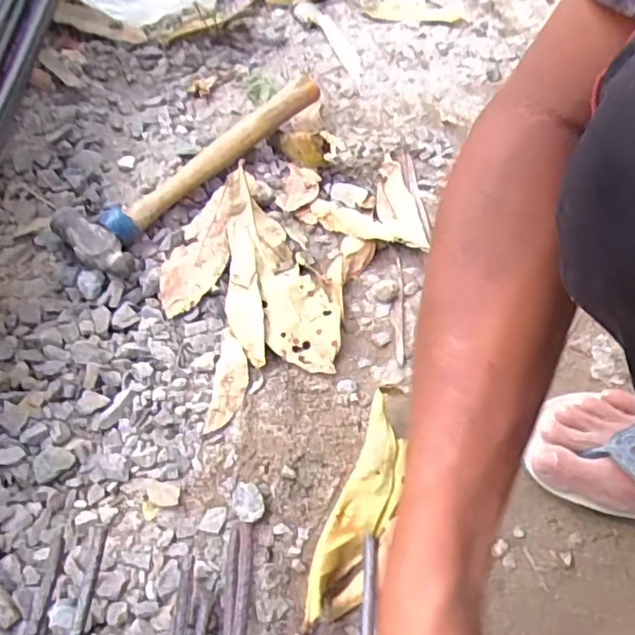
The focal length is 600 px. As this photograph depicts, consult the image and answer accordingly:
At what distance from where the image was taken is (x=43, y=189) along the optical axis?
64.9 cm

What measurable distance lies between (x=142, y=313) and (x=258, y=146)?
0.261m

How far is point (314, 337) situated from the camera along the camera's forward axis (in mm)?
556

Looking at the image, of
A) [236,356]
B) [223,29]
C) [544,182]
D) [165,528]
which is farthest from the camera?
[223,29]

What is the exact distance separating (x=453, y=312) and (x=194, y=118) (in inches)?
22.28

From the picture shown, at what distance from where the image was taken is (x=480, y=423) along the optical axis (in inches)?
9.75

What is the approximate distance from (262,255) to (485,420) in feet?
1.325

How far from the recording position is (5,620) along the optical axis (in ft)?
1.304

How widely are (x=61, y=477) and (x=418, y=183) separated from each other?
50.2 centimetres

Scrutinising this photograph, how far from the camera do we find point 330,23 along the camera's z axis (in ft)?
3.017

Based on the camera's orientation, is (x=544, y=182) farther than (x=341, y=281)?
No

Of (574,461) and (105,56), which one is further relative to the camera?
(105,56)

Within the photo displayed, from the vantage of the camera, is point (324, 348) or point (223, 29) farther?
point (223, 29)

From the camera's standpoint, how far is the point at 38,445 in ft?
1.577

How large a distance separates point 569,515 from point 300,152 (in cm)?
47.0

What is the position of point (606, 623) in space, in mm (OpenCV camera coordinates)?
(208, 220, 431)

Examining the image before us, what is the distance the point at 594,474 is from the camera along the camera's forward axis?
0.465 meters

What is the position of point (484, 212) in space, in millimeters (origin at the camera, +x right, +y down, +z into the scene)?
(74, -46, 266)

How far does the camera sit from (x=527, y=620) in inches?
17.04

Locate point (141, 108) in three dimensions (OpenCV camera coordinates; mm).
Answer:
(-217, -256, 738)

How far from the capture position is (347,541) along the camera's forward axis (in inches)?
17.34

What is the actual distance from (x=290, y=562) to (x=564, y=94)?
35.5cm

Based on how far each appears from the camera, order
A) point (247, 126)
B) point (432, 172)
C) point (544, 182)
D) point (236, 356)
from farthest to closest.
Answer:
point (432, 172)
point (247, 126)
point (236, 356)
point (544, 182)
